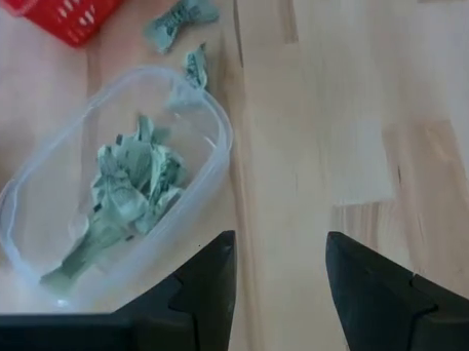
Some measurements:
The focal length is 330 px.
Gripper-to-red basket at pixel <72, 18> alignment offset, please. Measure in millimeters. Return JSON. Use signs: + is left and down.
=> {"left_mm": 152, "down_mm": -92}
